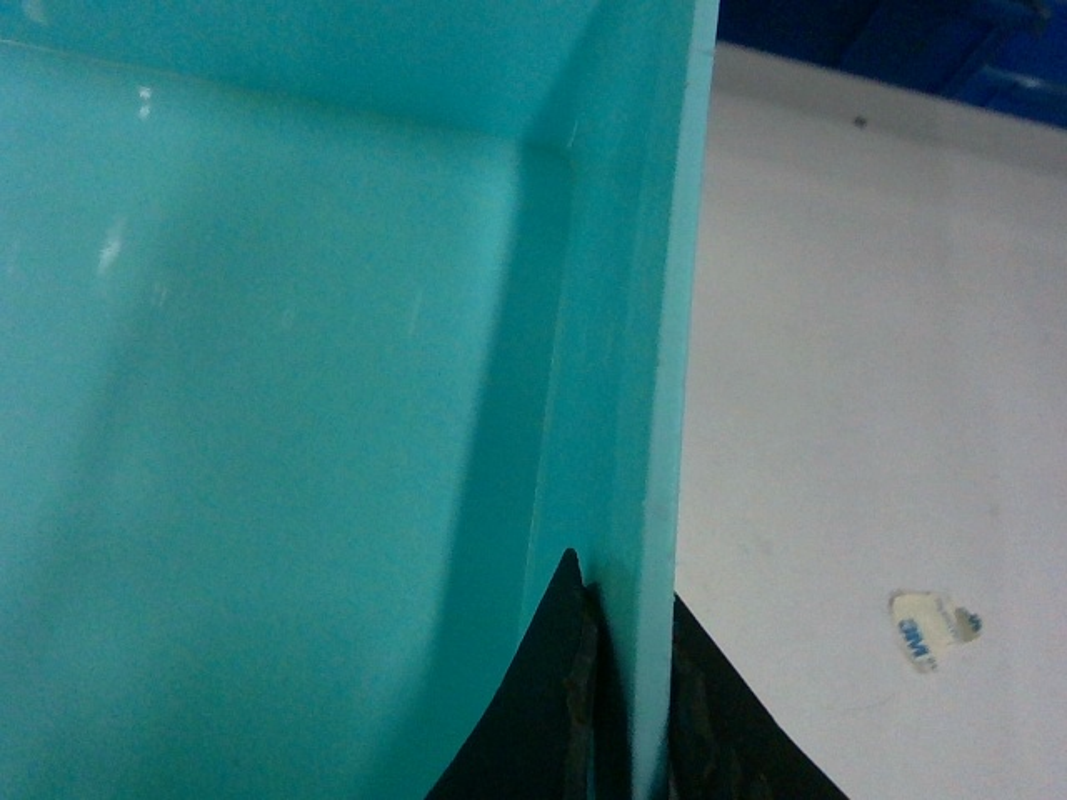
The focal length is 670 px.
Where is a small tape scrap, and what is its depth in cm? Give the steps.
Pixel: (932, 627)
Endpoints: (908, 591), (949, 646)
Apparent size = √((949 − 908)² + (646 − 591)²) = 69 px
True size ≈ 2.3 cm
Depth = focal length × true size ÷ apparent size = 670 × 2.3 ÷ 69 = 22.3 cm
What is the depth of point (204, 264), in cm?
18.7
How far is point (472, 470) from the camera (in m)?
0.176
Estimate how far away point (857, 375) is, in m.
0.275
